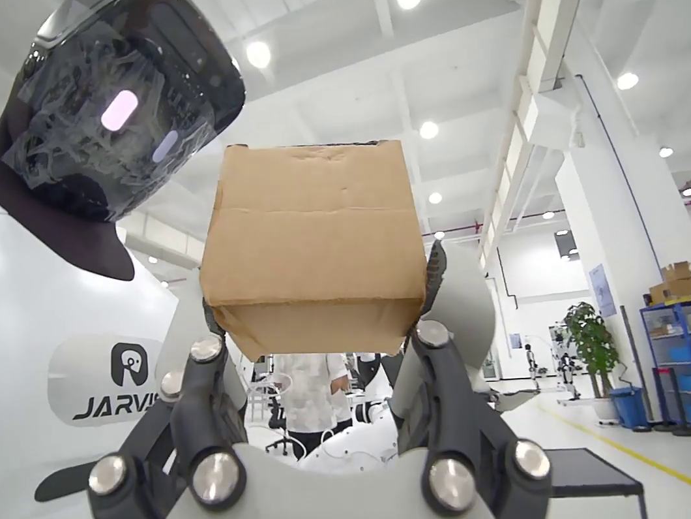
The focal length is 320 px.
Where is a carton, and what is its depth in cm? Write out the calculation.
Location: (311, 254)
Opposite edges: (203, 253), (423, 246)
Size in the image = √((423 − 203)² + (253 − 246)²) = 220 px
Physical size ≈ 7.3 cm
Depth = focal length × physical size ÷ size in the image = 320 × 7.3 ÷ 220 = 10.6 cm
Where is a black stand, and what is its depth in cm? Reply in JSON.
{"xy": [594, 476], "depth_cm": 74.6}
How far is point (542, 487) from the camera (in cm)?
6.4
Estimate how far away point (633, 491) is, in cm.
66.3
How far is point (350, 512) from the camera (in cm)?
5.4
